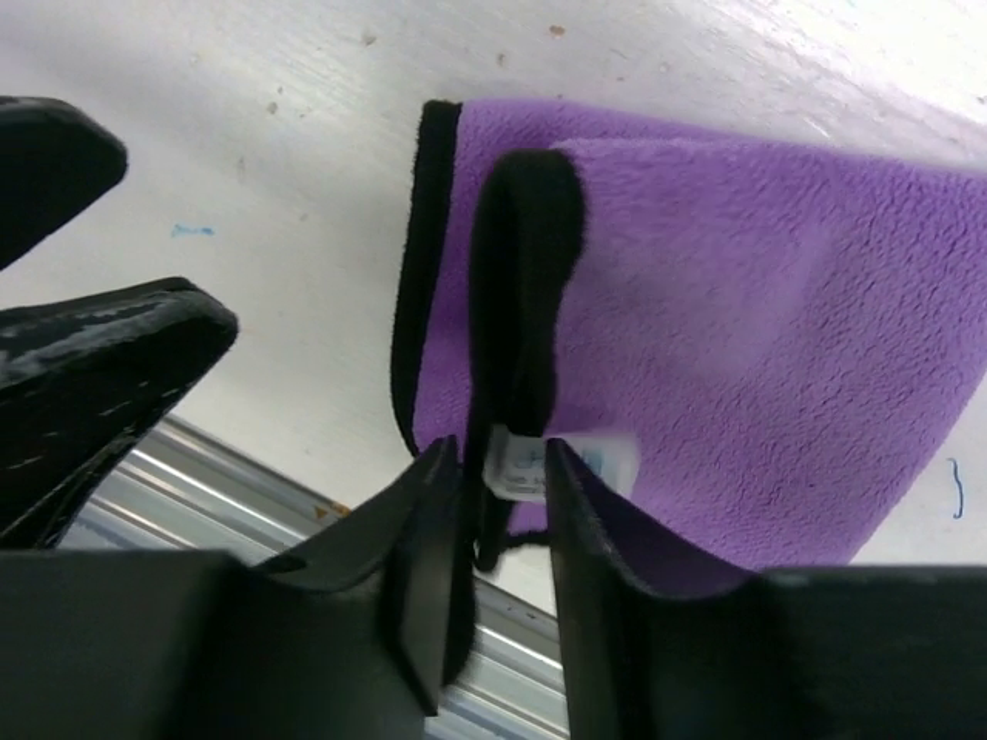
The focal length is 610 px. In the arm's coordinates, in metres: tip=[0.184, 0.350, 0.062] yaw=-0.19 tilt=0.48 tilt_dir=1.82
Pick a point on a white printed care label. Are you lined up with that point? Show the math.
White printed care label: at (515, 458)
Spot straight below the gripper: (517, 412)
Offset right in the image ≈ 0.000 m
Offset up in the image ≈ -0.012 m
Image right, in the arm's axes = (cos(yaw), sin(yaw)) = (cos(-0.19), sin(-0.19)) = (0.982, -0.189)
Image up, in the arm's axes = (-sin(yaw), cos(yaw)) = (0.189, 0.982)
Move = offset right * image right + offset up * image up = 0.000 * (0.982, -0.189) + (-0.012) * (0.189, 0.982) = (-0.002, -0.012) m
Target = tip + move = (0.184, 0.350) + (-0.002, -0.012) = (0.182, 0.338) m
Distance to move = sqrt((-0.002)^2 + (-0.012)^2) = 0.012 m
Lined up (within 0.02 m)? 0.012 < 0.02, so yes
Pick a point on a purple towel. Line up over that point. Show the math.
Purple towel: at (773, 312)
Spot straight below the gripper: (517, 412)
Offset right in the image ≈ 0.064 m
Offset up in the image ≈ 0.029 m
Image right, in the arm's axes = (cos(yaw), sin(yaw)) = (cos(-0.19), sin(-0.19)) = (0.982, -0.189)
Image up, in the arm's axes = (-sin(yaw), cos(yaw)) = (0.189, 0.982)
Move = offset right * image right + offset up * image up = 0.064 * (0.982, -0.189) + 0.029 * (0.189, 0.982) = (0.068, 0.016) m
Target = tip + move = (0.184, 0.350) + (0.068, 0.016) = (0.252, 0.366) m
Distance to move = sqrt(0.068^2 + 0.016^2) = 0.070 m
Lined up before moving (within 0.02 m)? 0.070 >= 0.02, so no
